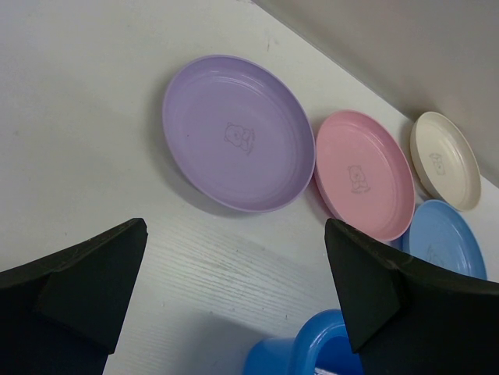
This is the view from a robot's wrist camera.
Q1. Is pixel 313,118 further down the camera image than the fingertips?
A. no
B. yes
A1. A

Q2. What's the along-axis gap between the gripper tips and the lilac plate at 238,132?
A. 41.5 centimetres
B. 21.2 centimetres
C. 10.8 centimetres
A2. B

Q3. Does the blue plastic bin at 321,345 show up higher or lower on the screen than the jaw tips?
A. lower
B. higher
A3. A

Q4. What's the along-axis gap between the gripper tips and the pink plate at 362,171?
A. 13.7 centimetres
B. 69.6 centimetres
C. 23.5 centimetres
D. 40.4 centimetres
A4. C

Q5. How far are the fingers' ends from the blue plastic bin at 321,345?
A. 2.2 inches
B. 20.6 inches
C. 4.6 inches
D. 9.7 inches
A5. C

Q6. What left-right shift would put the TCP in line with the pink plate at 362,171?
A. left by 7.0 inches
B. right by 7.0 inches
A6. B

